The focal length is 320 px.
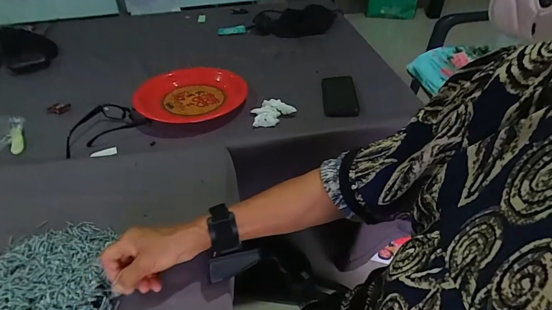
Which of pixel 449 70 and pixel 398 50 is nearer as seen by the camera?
pixel 449 70

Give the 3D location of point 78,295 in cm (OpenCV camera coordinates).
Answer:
(-24.4, 17.5, 39.1)

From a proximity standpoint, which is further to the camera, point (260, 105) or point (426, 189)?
point (260, 105)

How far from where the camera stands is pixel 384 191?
318 mm

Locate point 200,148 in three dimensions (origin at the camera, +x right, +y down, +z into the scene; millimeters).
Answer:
(-150, -14, 627)

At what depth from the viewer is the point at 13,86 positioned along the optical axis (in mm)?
997

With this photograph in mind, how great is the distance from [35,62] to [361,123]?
3.444ft

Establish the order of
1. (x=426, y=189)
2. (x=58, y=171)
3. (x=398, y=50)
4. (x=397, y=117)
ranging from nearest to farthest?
(x=426, y=189) < (x=58, y=171) < (x=397, y=117) < (x=398, y=50)

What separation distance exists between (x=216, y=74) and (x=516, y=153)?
73.6cm

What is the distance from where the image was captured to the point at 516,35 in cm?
98.4

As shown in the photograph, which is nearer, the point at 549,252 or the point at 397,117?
the point at 549,252

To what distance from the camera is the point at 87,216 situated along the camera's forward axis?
0.51 m

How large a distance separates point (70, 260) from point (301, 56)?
28.77 inches

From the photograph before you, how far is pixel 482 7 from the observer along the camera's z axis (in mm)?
937

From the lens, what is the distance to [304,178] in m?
0.42

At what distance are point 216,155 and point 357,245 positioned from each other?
488 millimetres

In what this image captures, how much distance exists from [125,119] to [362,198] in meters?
0.59

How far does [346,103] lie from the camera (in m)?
0.69

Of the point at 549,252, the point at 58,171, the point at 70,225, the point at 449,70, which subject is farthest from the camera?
the point at 449,70

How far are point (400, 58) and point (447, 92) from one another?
65.16 inches

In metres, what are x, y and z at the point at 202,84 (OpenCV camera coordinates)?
(-0.191, -0.183, 0.821)

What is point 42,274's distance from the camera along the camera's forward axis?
41.9 cm

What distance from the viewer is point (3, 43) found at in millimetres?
980
